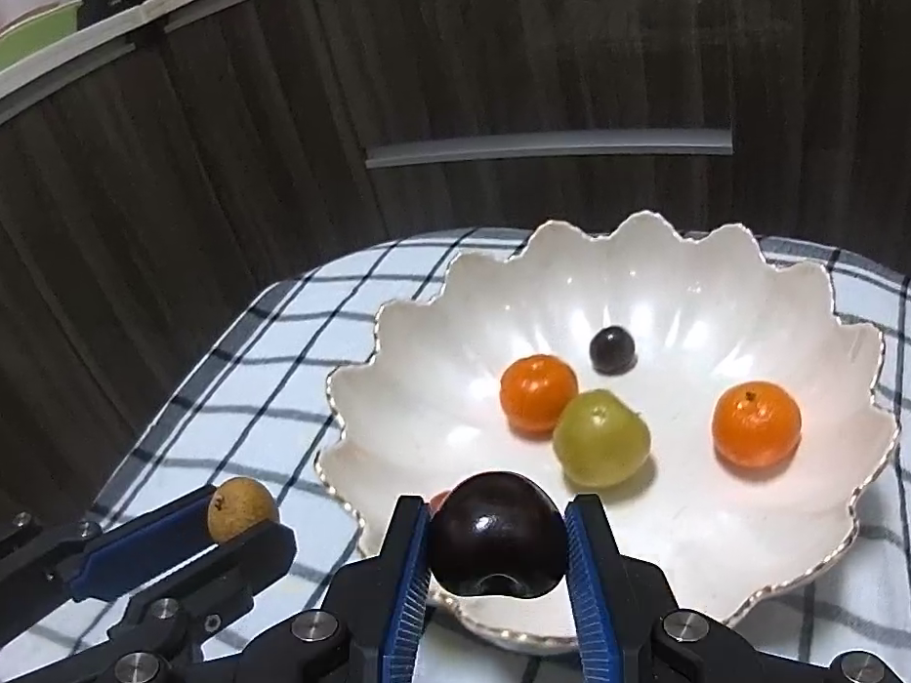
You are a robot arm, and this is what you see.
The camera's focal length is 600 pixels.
Question: Splitting the picture with one vertical line so the green fruit at pixel (600, 437) and the brown rough-skinned fruit at pixel (239, 508) land on different sides, which side gets the green fruit at pixel (600, 437): right or left?
Answer: right

Question: When the brown rough-skinned fruit at pixel (239, 508) is pulled away from the dark glossy plum, which side of the brown rough-skinned fruit at pixel (239, 508) goes last, left or right?
Answer: right

Question: Drag the white scalloped bowl at pixel (789, 536) horizontally toward the nearest side edge of the frame. Which of its sides is at the back, right or left?
Answer: left

Question: Suppose a depth sensor read the brown rough-skinned fruit at pixel (239, 508) as exactly as far away as the green fruit at pixel (600, 437), and the reading for the green fruit at pixel (600, 437) was accurate. Was the reading for the brown rough-skinned fruit at pixel (239, 508) too high or too low?
Answer: too high

